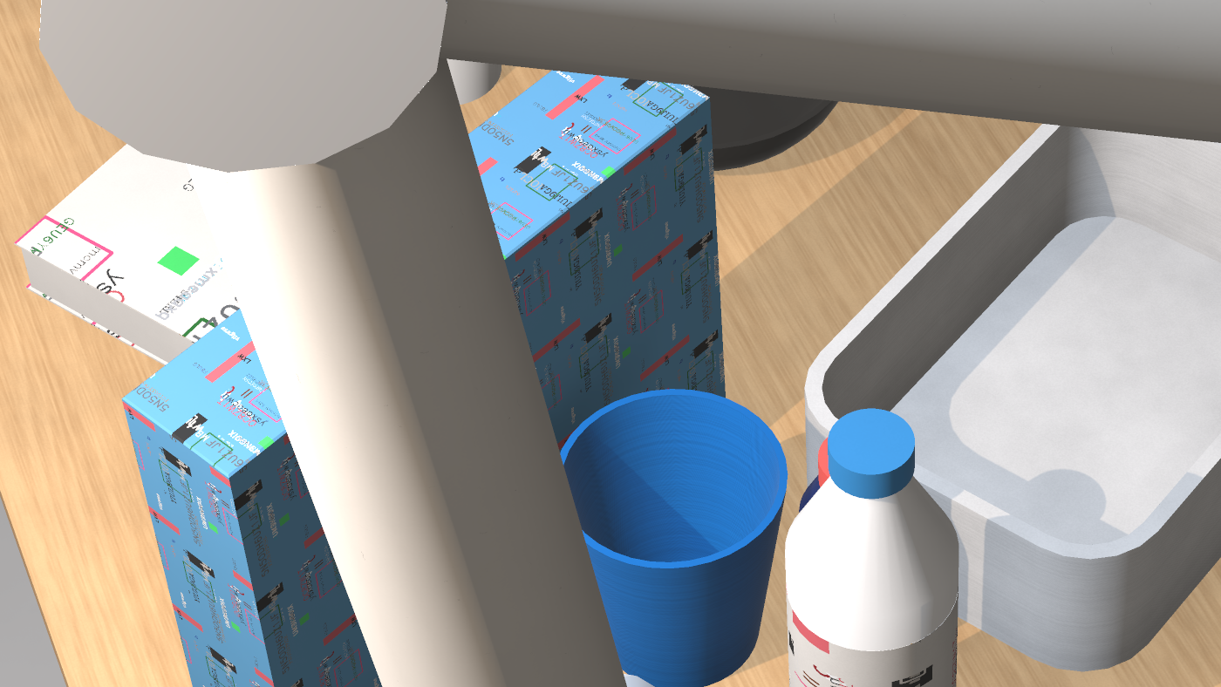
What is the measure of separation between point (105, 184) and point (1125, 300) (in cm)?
44.9

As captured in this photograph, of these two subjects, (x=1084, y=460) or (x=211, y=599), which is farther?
(x=1084, y=460)

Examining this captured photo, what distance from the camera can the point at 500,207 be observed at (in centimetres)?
129.9

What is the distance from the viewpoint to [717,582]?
4.323 feet

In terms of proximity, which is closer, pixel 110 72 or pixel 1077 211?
pixel 110 72

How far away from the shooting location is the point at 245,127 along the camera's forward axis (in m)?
0.787

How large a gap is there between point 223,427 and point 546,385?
0.160 meters

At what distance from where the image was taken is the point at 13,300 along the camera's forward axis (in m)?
1.545

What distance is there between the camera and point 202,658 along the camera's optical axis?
4.417ft

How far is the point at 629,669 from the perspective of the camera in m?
1.382

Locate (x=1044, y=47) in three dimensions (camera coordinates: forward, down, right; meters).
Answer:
(0.837, -0.071, 0.104)

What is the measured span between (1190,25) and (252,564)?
1.692ft

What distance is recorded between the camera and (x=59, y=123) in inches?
63.74

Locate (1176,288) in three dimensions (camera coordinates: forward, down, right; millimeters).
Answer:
(1504, -24, 243)

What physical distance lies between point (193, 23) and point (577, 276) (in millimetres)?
570

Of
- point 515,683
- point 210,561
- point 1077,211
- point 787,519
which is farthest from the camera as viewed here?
point 1077,211

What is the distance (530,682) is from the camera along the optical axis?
3.200ft
